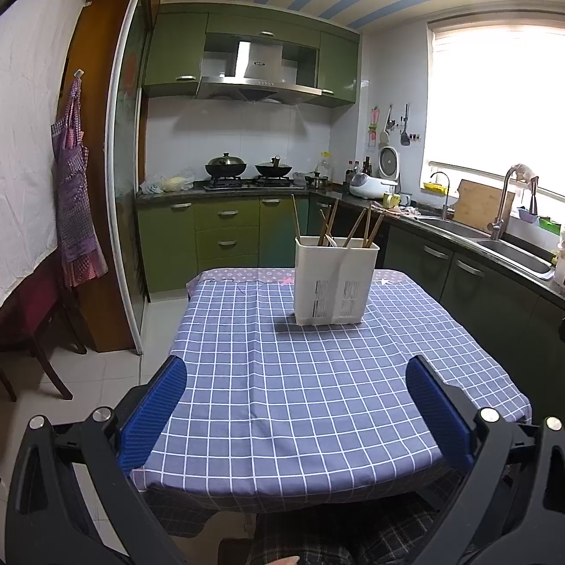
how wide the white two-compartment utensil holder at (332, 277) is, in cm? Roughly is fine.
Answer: Just about 14 centimeters.
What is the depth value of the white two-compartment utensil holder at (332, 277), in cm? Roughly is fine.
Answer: I'd estimate 46 centimeters.
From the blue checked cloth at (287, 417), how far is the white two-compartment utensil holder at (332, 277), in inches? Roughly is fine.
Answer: It's about 10 inches.
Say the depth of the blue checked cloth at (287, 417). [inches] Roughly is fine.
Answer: Roughly 12 inches from the viewpoint.
